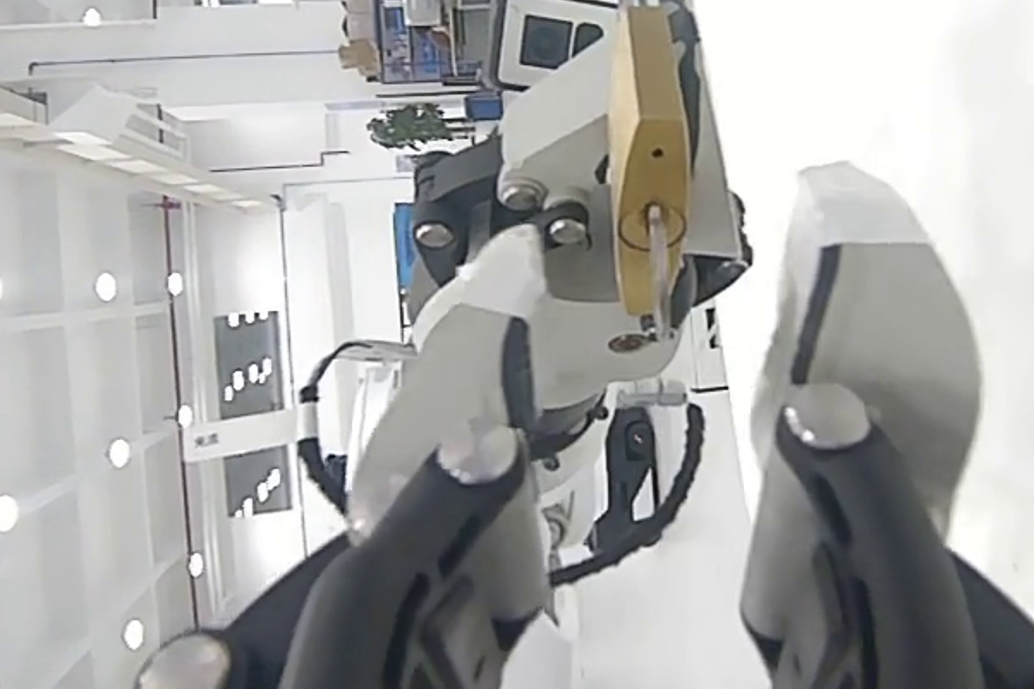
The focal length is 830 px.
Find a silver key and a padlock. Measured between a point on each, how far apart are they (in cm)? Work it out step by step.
Silver key: pixel (662, 268), depth: about 14.5 cm
Padlock: pixel (655, 124), depth: about 12.7 cm
Gap across the image: about 2.3 cm
Depth gap = 14.5 - 12.7 = 1.8 cm
Total distance = sqrt(gap across the image^2 + depth gap^2) = sqrt(2.3^2 + 1.8^2) = 2.9 cm
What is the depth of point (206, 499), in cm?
577.3
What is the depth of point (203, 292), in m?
5.928
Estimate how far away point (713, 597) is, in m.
2.658
